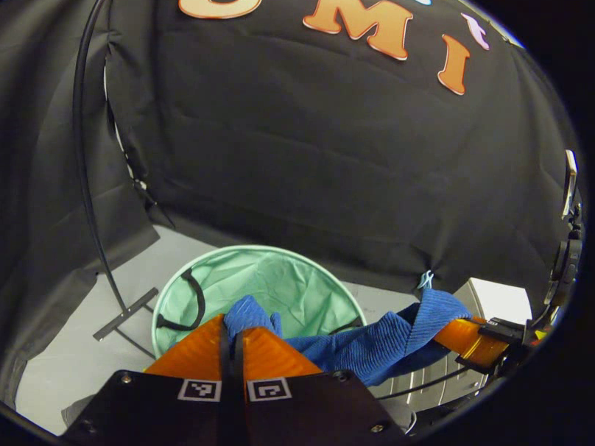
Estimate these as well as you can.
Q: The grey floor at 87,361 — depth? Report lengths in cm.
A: 43.1 centimeters
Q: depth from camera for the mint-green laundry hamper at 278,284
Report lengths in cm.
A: 56.4 centimeters
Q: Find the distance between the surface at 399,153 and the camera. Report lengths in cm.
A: 77.4 centimeters
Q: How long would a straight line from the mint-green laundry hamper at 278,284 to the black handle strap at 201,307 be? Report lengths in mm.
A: 205 millimeters
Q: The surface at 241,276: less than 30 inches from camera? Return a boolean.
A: true
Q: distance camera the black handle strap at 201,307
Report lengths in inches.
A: 16.5 inches
